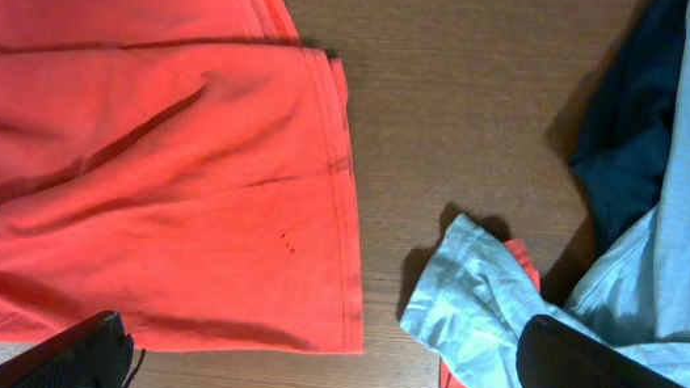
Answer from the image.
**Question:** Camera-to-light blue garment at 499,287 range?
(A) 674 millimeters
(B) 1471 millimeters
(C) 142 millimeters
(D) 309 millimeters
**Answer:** (D) 309 millimeters

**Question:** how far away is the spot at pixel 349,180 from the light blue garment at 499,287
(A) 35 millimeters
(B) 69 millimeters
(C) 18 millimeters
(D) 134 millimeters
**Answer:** (D) 134 millimeters

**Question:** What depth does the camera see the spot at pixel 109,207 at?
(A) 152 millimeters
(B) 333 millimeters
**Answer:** (B) 333 millimeters

